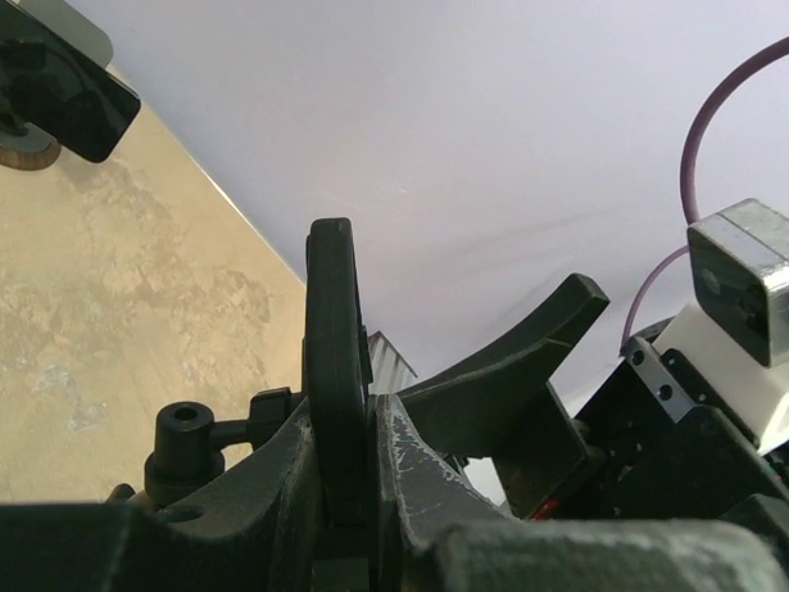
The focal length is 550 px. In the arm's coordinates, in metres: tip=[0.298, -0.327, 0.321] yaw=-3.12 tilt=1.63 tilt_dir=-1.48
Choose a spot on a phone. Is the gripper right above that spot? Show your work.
Phone: at (25, 75)
Spot straight below the gripper: left of the picture
Gap right in the picture ≈ -0.153 m, after correcting for the viewing angle (in raw pixels, the point is right of the landing spot)
Gap up in the picture ≈ 0.334 m
Picture right, in the arm's axes = (cos(yaw), sin(yaw)) = (cos(-3.12), sin(-3.12)) = (-1.000, -0.022)
Picture up, in the arm's axes = (-sin(yaw), cos(yaw)) = (0.022, -1.000)
Move = gap right × picture right + gap up × picture up = -0.153 × (-1.000, -0.022) + 0.334 × (0.022, -1.000) = (0.160, -0.331) m
Goal = tip + move = (0.298, -0.327) + (0.160, -0.331) = (0.458, -0.658) m
Length of the move = √(0.160² + (-0.331)²) = 0.368 m
Lined up (within 0.02 m)? 0.368 ≥ 0.02, so no
